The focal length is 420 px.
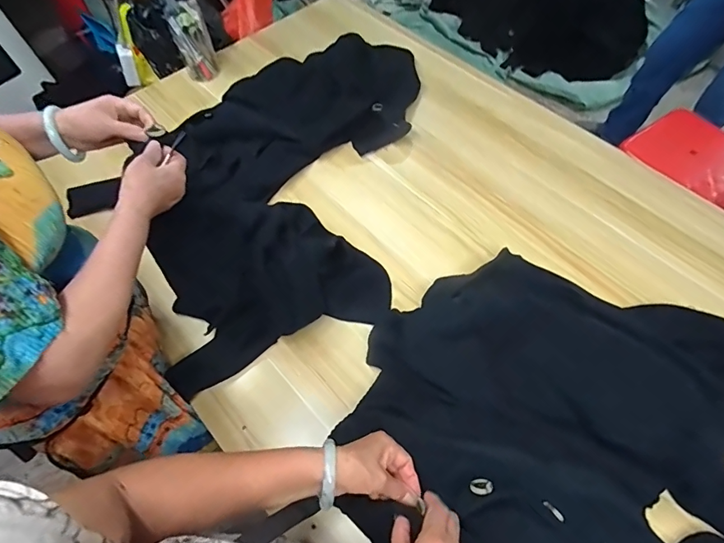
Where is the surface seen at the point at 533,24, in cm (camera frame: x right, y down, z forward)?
(85.7, -122.5, 215.8)

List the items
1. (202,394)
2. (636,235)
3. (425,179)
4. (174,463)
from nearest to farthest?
(174,463), (202,394), (636,235), (425,179)

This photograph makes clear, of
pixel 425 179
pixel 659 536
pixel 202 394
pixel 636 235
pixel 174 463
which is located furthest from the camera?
pixel 425 179

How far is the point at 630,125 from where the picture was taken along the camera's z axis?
1744 mm

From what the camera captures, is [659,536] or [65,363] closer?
[65,363]

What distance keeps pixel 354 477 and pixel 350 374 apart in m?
0.284

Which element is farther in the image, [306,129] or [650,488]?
[306,129]

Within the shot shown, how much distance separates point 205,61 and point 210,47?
0.120 feet

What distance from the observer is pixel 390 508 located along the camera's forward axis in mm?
480

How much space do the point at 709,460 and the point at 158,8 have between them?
4.677 feet

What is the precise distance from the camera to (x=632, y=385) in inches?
22.64

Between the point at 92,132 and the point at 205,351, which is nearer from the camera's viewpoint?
the point at 92,132

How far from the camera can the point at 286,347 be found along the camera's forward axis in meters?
0.721

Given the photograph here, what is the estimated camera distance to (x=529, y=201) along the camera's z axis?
2.859 ft

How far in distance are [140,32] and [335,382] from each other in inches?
40.43

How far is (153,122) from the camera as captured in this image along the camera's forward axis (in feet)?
1.988

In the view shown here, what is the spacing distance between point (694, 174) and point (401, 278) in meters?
1.048

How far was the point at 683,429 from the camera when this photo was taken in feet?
1.748

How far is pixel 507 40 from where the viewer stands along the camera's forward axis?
2.207 m

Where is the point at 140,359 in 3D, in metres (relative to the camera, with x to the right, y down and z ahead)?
(-0.323, 0.130, 0.625)

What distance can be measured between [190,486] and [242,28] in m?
1.250

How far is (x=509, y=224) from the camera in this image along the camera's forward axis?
0.862 metres

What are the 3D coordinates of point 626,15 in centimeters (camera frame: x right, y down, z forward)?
(126.8, -121.5, 204.9)
